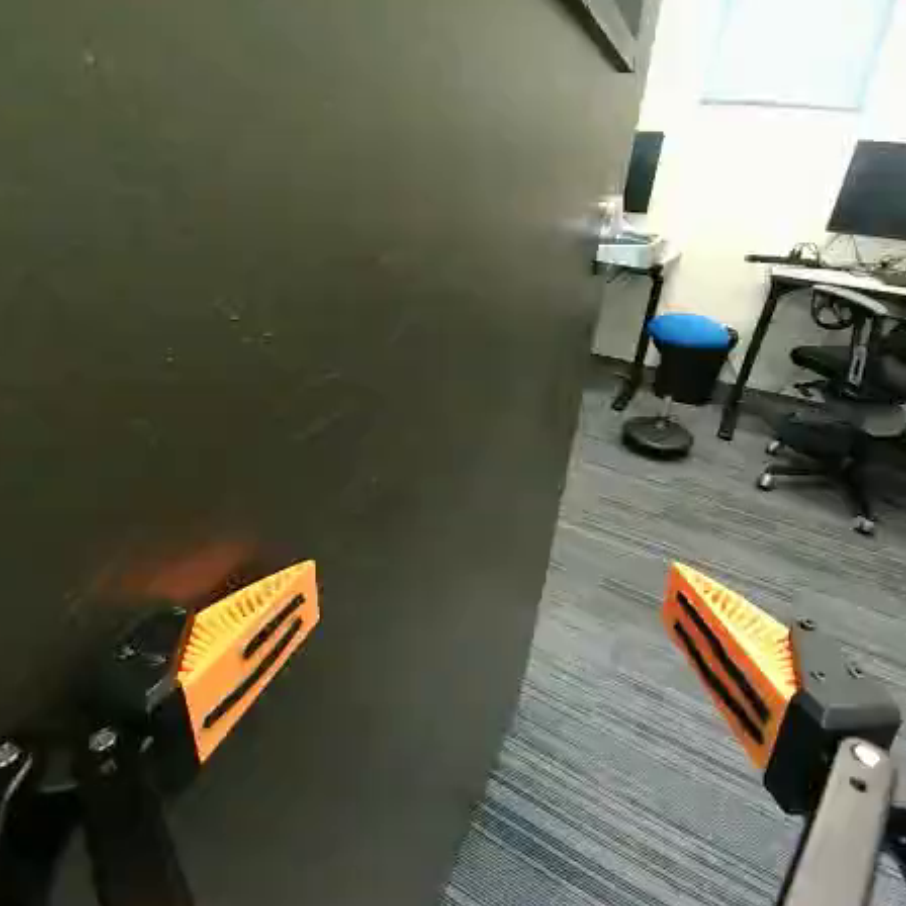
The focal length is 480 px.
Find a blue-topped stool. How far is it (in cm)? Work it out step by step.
Position in the image: (692, 344)
Endpoints: (641, 451), (700, 315)
Span in pixels = sqrt((700 - 641)**2 + (451 - 315)**2) = 148 px
Physical span ~ 60.5 cm
Distance = focal length * physical span / span in pixels = 480 * 60.5 / 148 = 196.2 cm
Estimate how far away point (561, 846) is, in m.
0.90
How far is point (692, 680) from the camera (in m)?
1.21
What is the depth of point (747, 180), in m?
2.40
